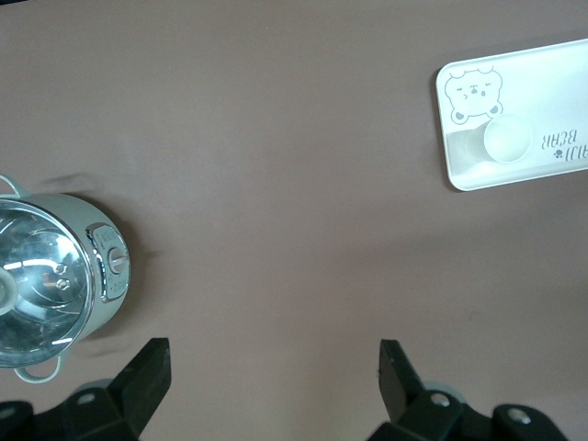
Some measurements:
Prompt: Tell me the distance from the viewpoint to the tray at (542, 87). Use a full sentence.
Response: In this image, the depth of the tray at (542, 87) is roughly 62 cm.

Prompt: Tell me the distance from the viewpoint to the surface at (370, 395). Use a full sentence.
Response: In this image, the depth of the surface at (370, 395) is roughly 67 cm.

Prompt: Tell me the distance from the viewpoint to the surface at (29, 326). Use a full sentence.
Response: In this image, the depth of the surface at (29, 326) is roughly 55 cm.

